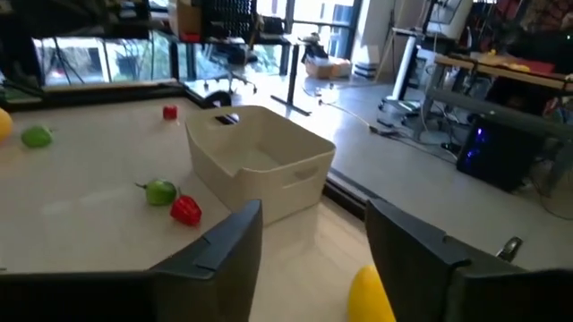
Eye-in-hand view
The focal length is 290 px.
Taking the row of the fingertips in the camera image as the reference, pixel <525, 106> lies above it.
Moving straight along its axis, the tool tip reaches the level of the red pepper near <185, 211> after 188 millimetres.
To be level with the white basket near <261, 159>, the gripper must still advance 356 millimetres.
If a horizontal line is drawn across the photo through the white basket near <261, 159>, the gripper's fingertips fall below it.
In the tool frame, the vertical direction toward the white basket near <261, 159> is down.
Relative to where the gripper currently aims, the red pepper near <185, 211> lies 130 millimetres to the left and 111 millimetres down.
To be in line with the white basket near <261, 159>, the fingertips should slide 62 millimetres to the left.
